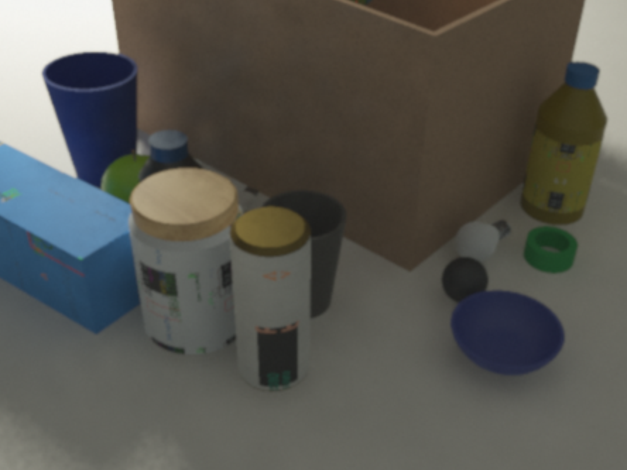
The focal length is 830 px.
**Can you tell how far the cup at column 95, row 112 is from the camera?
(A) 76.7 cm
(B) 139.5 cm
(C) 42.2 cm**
(A) 76.7 cm

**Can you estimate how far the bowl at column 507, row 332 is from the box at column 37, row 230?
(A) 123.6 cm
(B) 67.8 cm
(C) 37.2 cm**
(C) 37.2 cm

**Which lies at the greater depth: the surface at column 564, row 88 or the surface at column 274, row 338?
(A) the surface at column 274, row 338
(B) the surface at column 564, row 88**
(B) the surface at column 564, row 88

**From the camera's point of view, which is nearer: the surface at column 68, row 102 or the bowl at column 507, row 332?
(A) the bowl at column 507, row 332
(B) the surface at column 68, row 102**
(A) the bowl at column 507, row 332

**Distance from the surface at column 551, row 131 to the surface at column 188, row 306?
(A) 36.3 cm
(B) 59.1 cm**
(A) 36.3 cm

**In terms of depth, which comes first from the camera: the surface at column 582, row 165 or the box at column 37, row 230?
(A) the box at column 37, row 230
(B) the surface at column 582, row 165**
(A) the box at column 37, row 230

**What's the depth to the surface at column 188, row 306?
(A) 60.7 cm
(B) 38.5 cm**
(A) 60.7 cm

